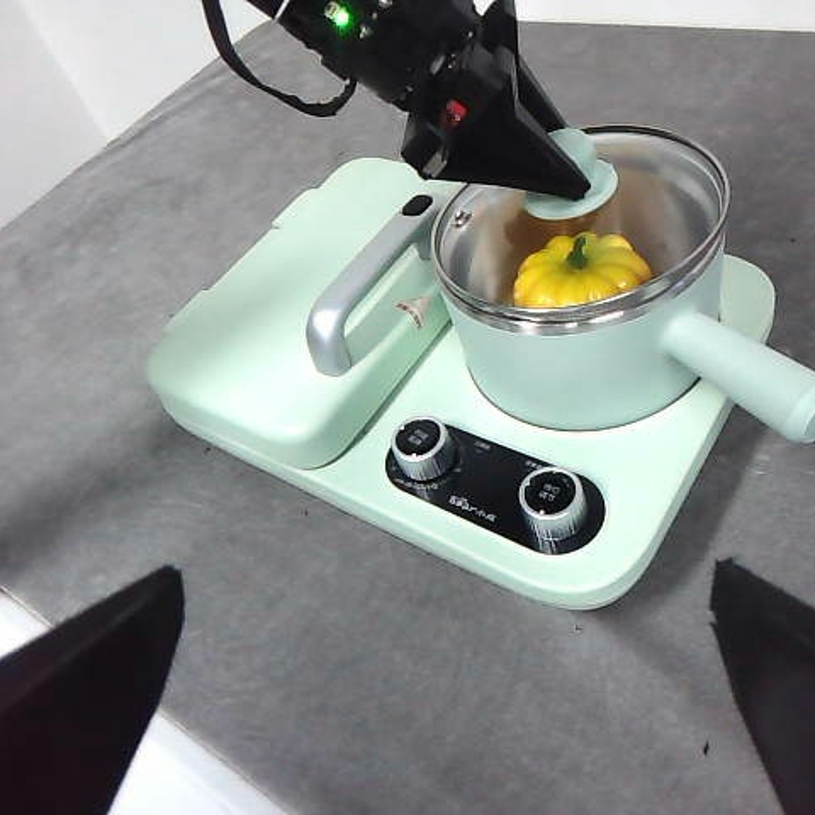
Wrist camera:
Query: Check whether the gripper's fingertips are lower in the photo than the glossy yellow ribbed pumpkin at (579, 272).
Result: yes
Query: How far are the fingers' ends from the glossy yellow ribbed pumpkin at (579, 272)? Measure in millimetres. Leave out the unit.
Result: 339
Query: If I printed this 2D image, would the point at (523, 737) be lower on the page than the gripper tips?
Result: yes
